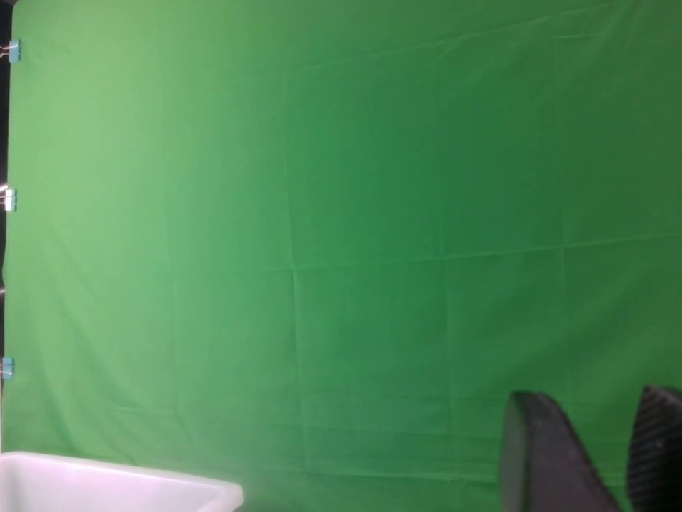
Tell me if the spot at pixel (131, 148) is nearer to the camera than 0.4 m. no
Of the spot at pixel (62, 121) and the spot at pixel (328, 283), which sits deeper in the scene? the spot at pixel (62, 121)
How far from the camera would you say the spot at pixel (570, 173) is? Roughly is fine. 0.66 m
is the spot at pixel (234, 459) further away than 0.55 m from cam yes
